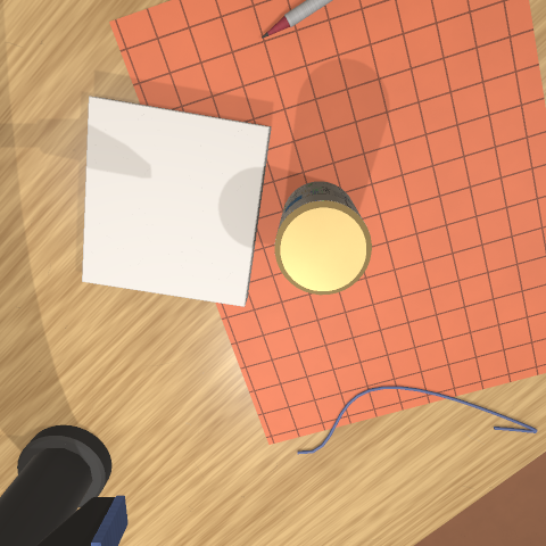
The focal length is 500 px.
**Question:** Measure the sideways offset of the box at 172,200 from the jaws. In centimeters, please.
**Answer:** 12.3 cm to the left

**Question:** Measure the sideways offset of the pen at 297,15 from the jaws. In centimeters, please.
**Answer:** 1.7 cm to the left

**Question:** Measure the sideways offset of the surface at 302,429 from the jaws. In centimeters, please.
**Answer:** 1.4 cm to the left

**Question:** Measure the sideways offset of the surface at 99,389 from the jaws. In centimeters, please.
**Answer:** 21.9 cm to the left

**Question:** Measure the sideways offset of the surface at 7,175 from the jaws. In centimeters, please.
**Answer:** 27.5 cm to the left

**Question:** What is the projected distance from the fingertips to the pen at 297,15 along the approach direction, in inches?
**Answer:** 13.1 in

